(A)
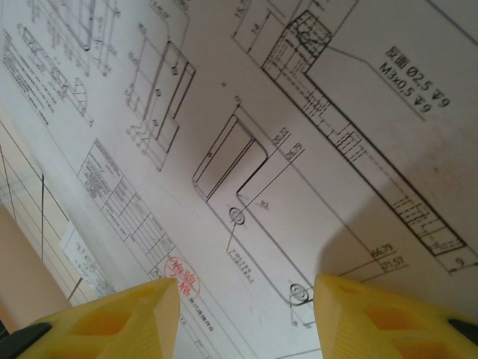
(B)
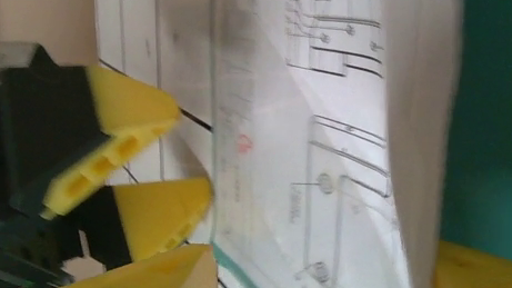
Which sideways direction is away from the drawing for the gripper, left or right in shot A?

Right

